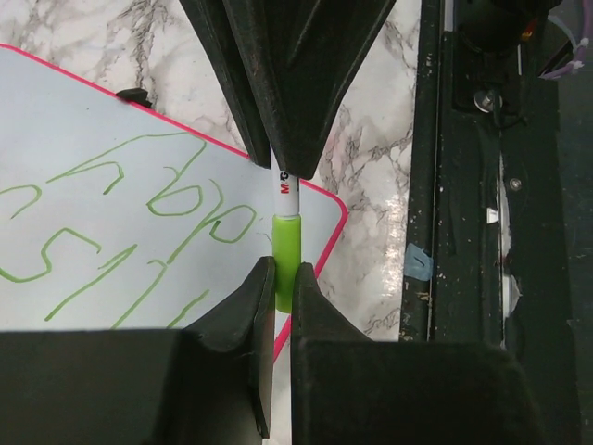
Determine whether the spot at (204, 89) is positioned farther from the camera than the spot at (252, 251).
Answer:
Yes.
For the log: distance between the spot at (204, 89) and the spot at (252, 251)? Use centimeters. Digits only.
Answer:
23.0
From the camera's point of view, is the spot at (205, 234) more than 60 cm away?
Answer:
No.
